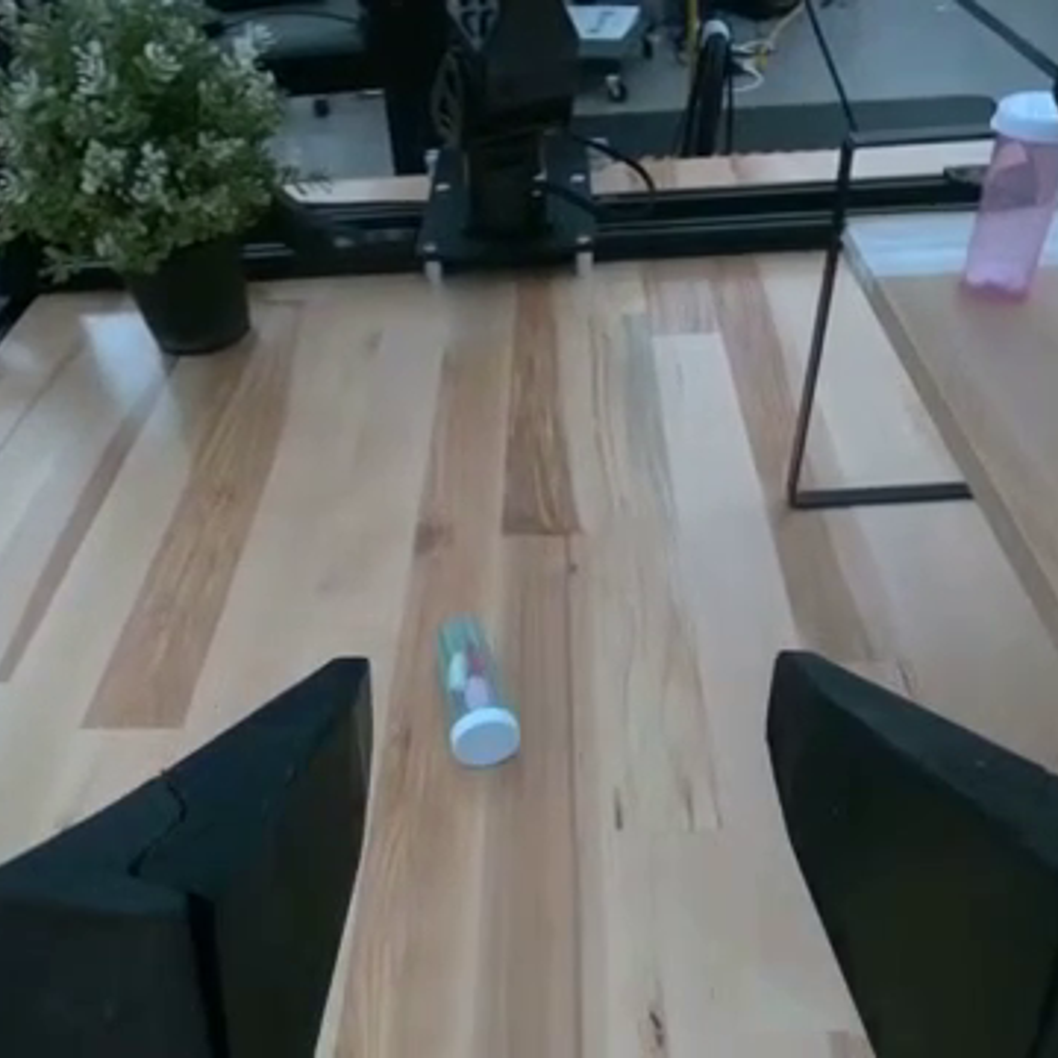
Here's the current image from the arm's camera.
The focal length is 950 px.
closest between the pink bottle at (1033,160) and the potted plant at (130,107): The pink bottle
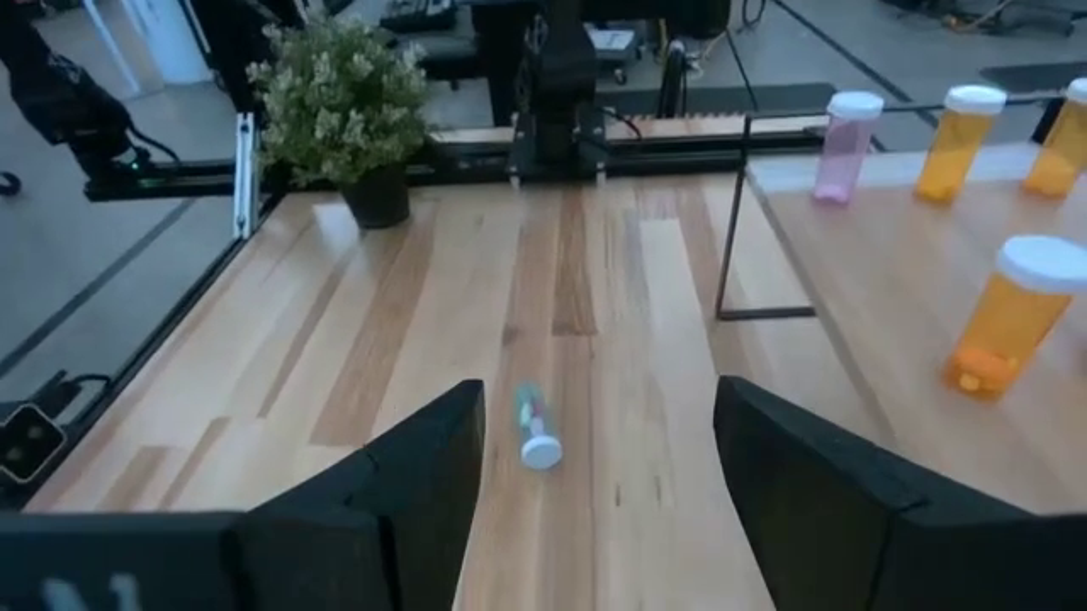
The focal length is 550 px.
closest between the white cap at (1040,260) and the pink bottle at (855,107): The white cap
